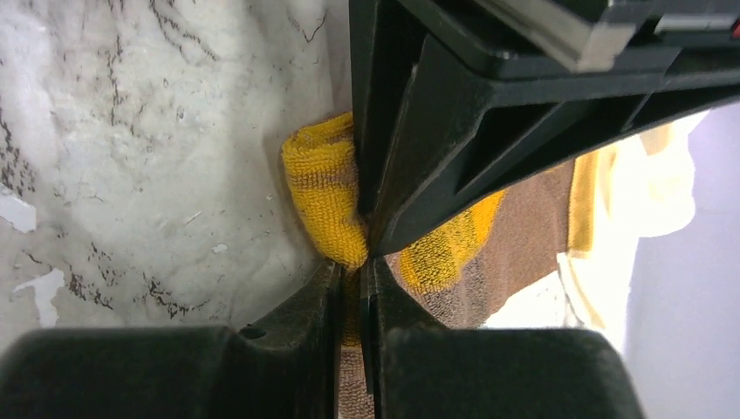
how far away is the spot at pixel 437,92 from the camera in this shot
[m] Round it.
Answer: 0.08 metres.
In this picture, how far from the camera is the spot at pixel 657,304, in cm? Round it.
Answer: 46 centimetres.
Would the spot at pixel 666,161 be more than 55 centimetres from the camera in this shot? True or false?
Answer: False.
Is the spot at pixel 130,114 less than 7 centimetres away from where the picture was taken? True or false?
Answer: False.
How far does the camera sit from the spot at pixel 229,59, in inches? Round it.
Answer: 5 inches.
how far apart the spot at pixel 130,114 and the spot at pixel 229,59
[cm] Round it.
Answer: 3 centimetres.
